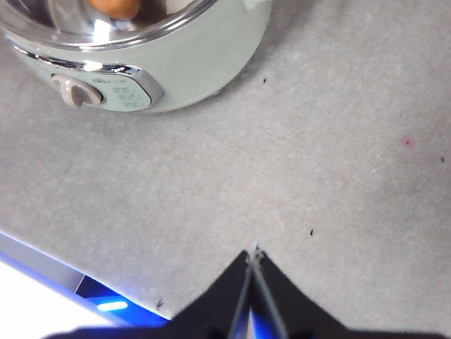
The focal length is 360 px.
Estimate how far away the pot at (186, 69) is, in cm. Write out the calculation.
Actual size ~ 19.7 cm
Opposite edges: (16, 55), (252, 55)
Size in the image = 252 - 16 = 236 px
Depth = focal length * actual size / size in the image = 360 * 19.7 / 236 = 30.1 cm
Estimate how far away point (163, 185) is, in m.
0.376
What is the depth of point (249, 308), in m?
0.118
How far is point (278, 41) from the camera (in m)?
0.396
